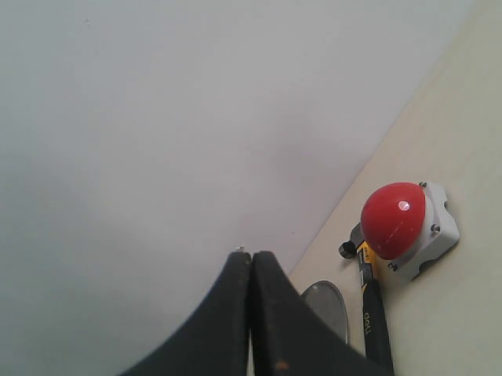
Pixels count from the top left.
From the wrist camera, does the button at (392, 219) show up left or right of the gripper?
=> Right.
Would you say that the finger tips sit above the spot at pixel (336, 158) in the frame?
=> No.
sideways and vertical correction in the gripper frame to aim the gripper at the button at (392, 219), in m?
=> To line the gripper up with the button at (392, 219) in its own frame, it should move 0.155 meters to the right and 0.118 meters down.
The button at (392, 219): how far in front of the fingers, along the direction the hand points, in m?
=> Approximately 0.266 meters.
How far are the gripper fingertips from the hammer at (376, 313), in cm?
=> Something like 37.5 centimeters.
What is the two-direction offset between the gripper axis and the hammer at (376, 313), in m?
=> Move the gripper 0.146 meters to the right and 0.232 meters down.
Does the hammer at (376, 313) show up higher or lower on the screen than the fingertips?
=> The hammer at (376, 313) is lower in the 2D image.
